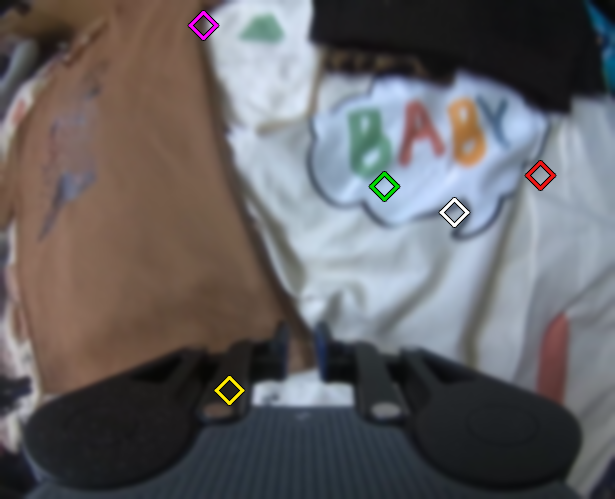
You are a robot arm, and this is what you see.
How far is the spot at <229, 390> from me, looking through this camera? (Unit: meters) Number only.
0.063

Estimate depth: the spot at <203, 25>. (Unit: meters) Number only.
0.235

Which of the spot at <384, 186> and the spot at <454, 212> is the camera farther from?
spot at <384, 186>

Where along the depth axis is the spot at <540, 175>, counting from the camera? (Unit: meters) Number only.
0.144

